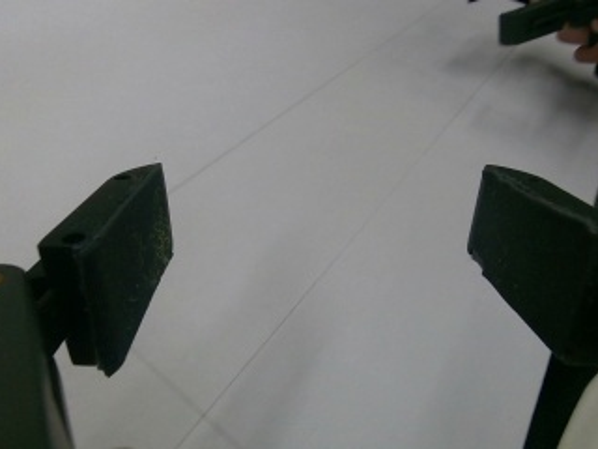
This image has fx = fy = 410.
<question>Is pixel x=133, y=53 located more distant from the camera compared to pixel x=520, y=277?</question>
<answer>yes</answer>
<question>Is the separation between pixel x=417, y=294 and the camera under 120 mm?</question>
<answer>no</answer>
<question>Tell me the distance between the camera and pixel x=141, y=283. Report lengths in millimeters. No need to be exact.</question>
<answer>roughly 90 mm</answer>
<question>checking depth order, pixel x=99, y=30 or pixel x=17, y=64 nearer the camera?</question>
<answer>pixel x=17, y=64</answer>
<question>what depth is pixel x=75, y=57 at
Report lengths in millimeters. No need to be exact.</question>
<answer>roughly 277 mm</answer>
